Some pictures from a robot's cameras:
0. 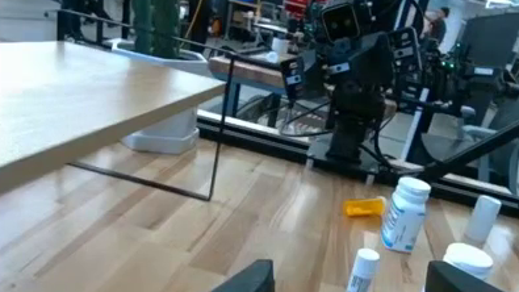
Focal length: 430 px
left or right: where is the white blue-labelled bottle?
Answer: right
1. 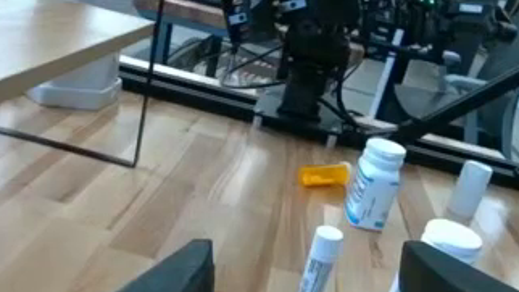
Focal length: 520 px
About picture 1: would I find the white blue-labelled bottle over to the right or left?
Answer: right
